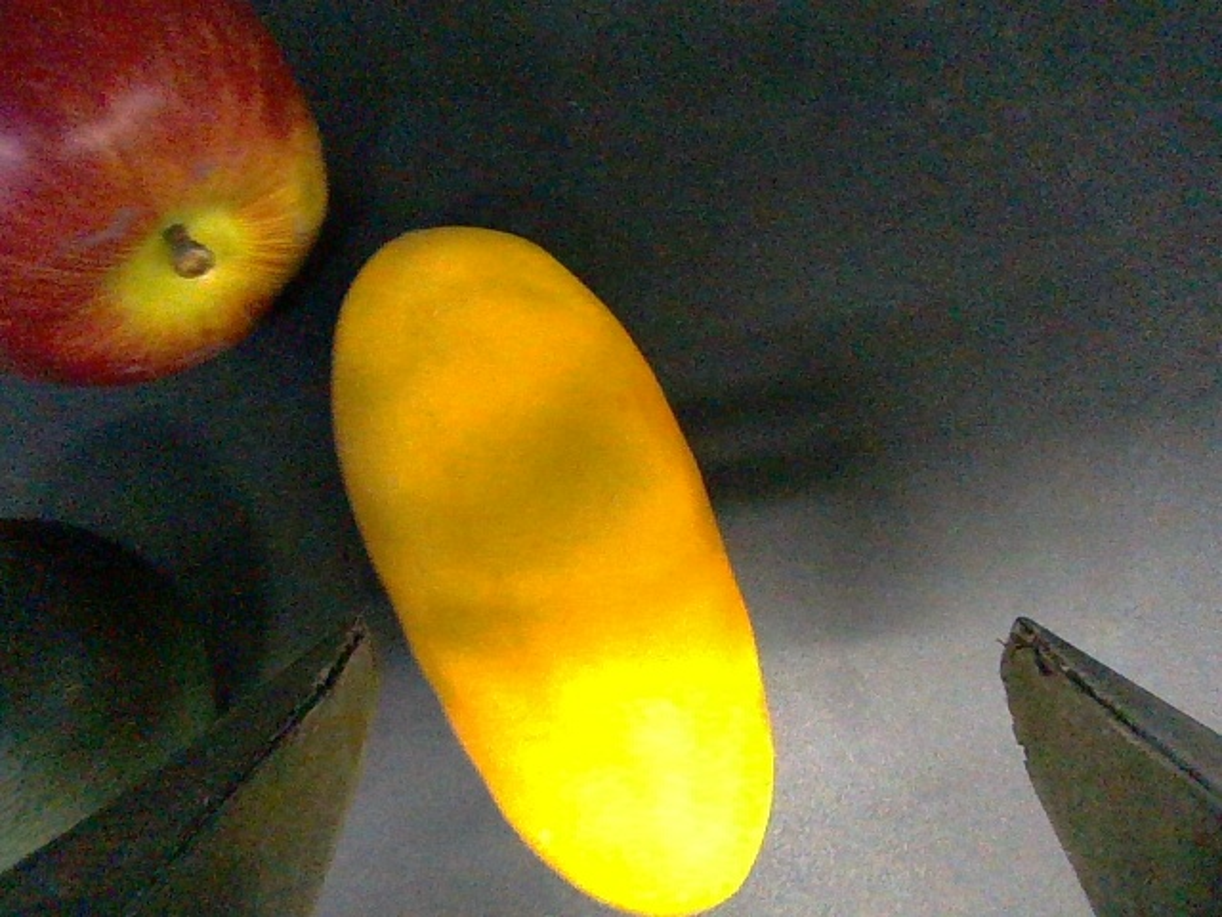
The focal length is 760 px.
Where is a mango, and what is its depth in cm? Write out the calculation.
Pixel: (545, 554)
Edges: (407, 639), (710, 503)
Apparent size = sqrt((710 - 407)^2 + (639 - 503)^2) = 332 px
Real size: about 5.2 cm
Distance from the camera = focal length * real size / apparent size = 760 * 5.2 / 332 = 11.9 cm
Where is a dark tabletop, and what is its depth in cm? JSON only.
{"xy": [993, 287], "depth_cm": 15.2}
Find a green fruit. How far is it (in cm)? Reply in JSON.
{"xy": [77, 669], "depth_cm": 11.7}
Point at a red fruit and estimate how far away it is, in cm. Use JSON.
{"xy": [134, 172], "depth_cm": 10.2}
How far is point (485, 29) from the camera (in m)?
0.159
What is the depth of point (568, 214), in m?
0.157
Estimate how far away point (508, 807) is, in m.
0.115
